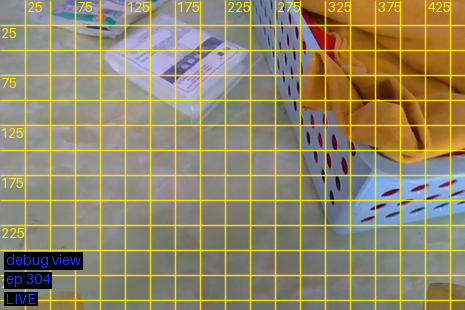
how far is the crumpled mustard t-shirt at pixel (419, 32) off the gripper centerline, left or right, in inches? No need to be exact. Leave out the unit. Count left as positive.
-3
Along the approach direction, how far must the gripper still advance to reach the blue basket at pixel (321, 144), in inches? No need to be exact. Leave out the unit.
4
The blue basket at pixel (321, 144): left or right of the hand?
right
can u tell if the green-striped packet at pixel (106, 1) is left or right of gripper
left
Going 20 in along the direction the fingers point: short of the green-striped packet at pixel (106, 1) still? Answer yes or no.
no
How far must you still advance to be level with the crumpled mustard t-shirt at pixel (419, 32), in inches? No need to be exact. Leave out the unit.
5
